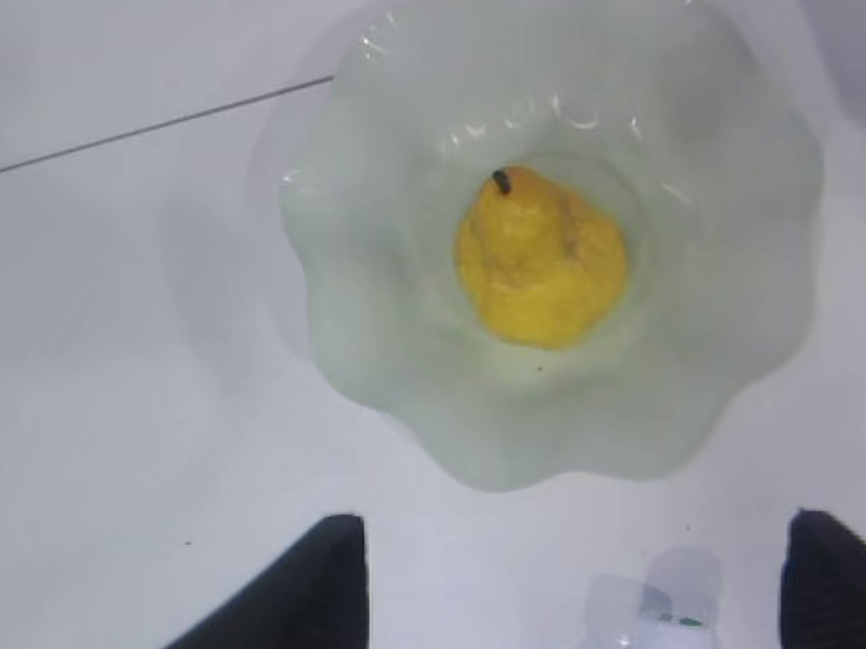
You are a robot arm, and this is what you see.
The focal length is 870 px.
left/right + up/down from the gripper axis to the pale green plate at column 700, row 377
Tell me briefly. You'd move 0.055 m right and 0.066 m down.
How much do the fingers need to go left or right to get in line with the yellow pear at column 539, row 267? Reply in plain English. 0.010 m left to line up with the yellow pear at column 539, row 267.
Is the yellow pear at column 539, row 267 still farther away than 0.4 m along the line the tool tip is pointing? no
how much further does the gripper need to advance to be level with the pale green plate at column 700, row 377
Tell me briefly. Around 0.226 m forward.
